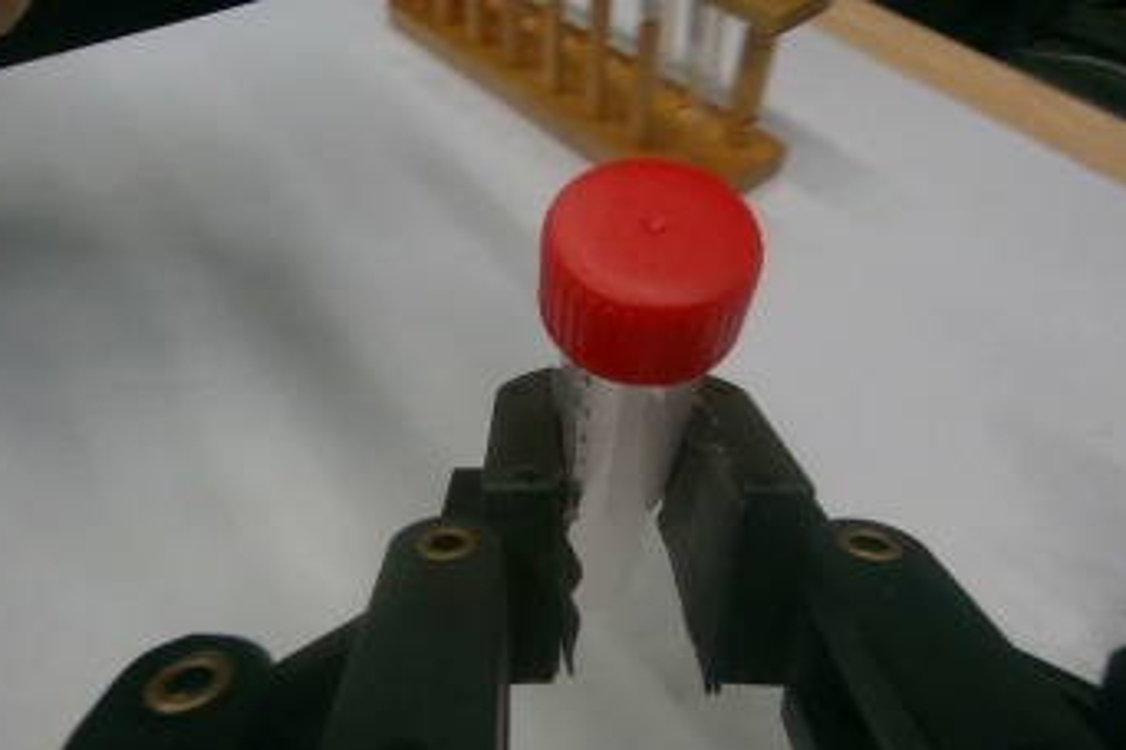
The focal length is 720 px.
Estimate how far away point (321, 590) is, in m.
0.22
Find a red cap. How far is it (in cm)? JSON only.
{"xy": [650, 235], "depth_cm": 6.3}
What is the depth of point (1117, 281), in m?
0.30
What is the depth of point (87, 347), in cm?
27.2
